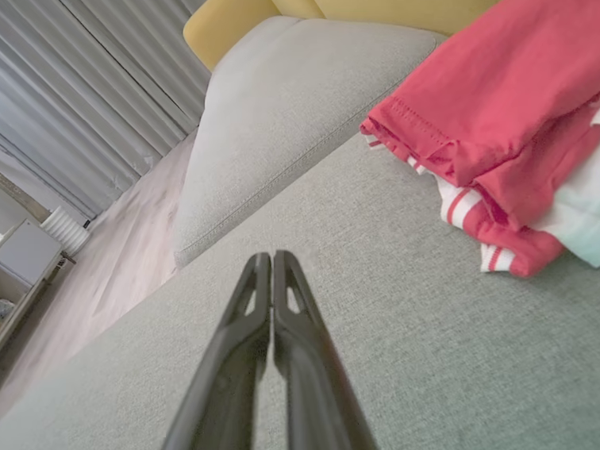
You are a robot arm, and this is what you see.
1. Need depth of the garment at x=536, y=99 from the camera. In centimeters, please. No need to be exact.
18 centimeters
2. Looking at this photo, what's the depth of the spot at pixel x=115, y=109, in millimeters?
3417 millimeters
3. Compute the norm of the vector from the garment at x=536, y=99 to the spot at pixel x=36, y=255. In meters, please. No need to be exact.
3.08 meters
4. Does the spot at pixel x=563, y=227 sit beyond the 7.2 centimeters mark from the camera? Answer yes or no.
yes
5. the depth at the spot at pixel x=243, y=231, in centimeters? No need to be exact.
40 centimeters
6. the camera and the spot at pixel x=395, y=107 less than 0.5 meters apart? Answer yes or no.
yes
